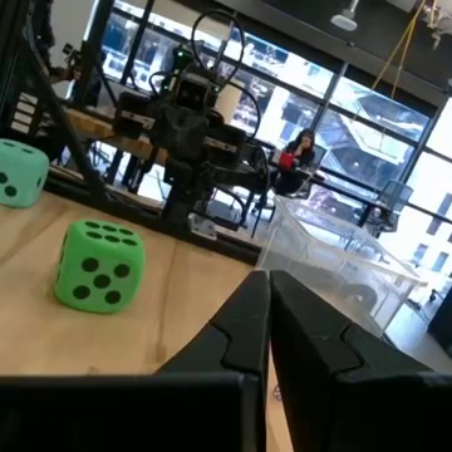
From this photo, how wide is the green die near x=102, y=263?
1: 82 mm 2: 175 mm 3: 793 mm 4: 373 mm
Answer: 1
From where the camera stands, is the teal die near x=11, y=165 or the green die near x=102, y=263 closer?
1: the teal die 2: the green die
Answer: 2
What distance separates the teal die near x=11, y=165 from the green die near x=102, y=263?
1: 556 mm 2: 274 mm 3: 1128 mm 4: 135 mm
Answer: 2
